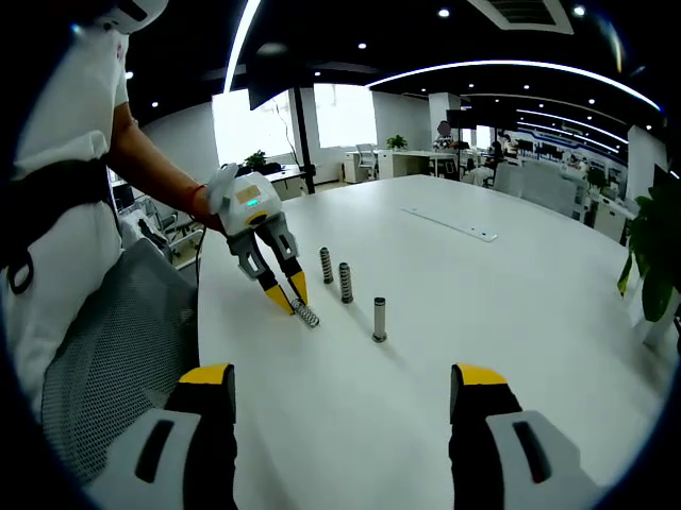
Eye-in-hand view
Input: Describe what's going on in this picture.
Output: A person is using a hand-held gripper with yellow-tipped fingers on a small metal spring lying on a white table, with more small metal parts standing nearby and an open office behind.
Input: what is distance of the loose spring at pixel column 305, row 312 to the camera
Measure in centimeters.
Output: 29
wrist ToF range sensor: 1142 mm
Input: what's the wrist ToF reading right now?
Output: The wrist ToF sensor reads 1142 mm.
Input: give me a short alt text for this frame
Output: Wide-angle view of a hand-held gripper at a small spring on a white table in an office.
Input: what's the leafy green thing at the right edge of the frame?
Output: It's a plant.
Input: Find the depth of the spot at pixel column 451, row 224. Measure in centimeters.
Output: 52
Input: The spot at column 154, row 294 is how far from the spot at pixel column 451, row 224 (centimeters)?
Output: 65
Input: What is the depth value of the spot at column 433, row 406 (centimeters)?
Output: 17
